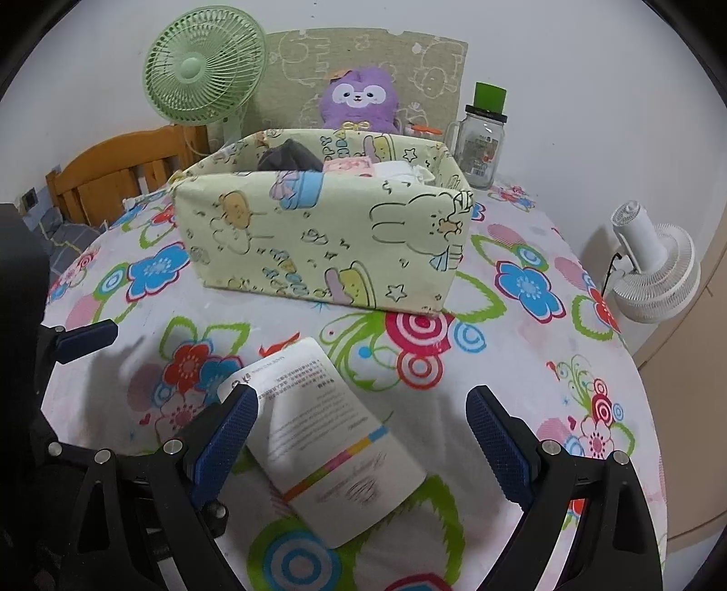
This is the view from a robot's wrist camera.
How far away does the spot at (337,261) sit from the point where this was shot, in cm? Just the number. 17.0
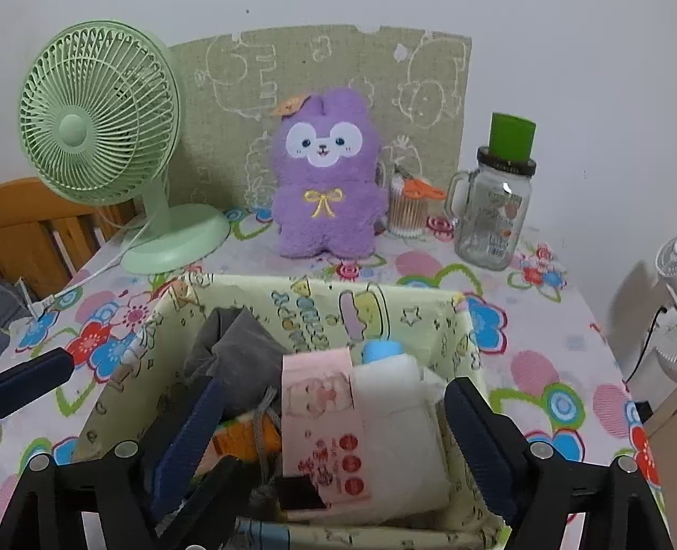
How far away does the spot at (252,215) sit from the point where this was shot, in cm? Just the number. 50.2
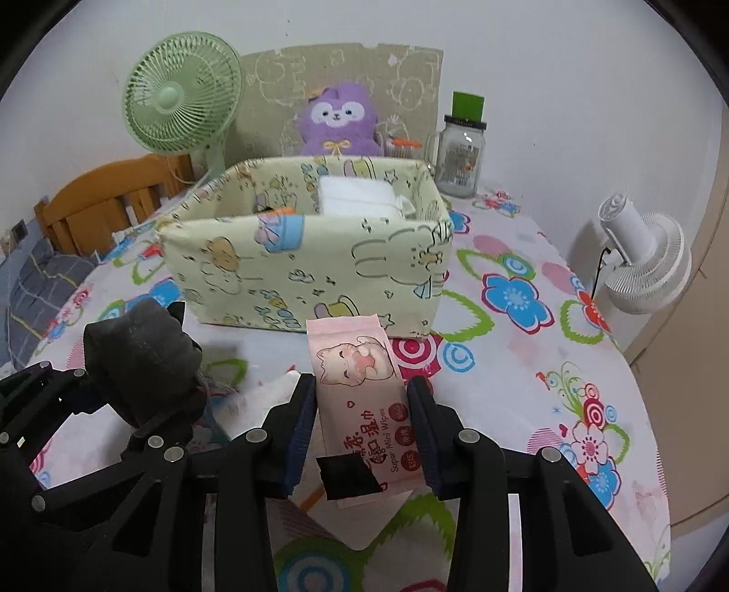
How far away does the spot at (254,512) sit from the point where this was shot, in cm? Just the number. 4.7
